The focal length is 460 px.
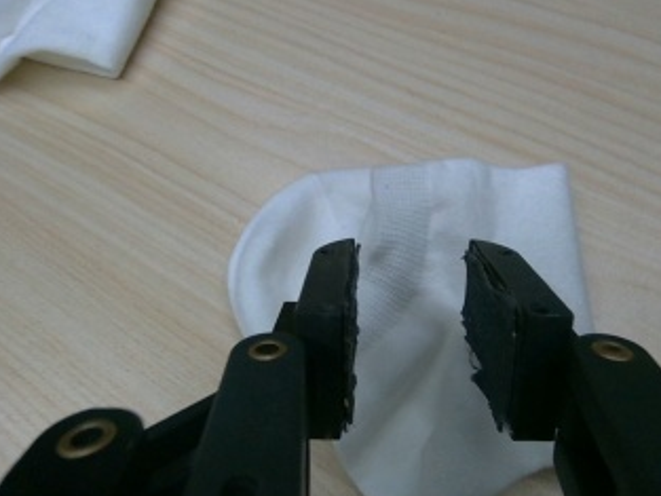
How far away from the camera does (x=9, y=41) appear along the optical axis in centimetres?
19.3

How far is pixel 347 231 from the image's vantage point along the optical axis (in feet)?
0.388

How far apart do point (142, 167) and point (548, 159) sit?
0.142 meters

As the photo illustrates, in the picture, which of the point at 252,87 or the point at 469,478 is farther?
the point at 252,87

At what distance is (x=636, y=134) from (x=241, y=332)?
0.479ft

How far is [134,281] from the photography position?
0.151 m

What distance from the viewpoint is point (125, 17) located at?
0.181m

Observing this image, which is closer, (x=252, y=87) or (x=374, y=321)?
(x=374, y=321)

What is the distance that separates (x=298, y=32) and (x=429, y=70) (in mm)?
58

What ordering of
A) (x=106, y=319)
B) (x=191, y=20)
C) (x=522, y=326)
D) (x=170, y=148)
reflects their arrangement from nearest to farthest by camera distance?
(x=522, y=326), (x=106, y=319), (x=170, y=148), (x=191, y=20)

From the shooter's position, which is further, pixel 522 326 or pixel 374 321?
pixel 374 321

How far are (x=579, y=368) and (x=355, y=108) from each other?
5.21 inches

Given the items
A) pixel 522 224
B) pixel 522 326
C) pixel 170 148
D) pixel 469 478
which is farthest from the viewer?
pixel 170 148

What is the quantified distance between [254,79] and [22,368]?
0.125 m

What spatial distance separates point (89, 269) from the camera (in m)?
0.155

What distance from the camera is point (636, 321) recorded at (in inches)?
4.81

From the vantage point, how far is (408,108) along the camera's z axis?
167 millimetres

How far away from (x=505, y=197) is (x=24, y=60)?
0.207m

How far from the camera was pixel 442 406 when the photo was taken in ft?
0.303

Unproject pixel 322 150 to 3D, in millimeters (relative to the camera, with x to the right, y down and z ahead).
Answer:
(-3, -34, 163)

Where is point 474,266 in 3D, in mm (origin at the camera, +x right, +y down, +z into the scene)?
(26, 3, 81)

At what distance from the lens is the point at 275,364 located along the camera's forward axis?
6.3 centimetres

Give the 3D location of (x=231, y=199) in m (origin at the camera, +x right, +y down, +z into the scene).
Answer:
(-0.033, -0.016, 0.159)
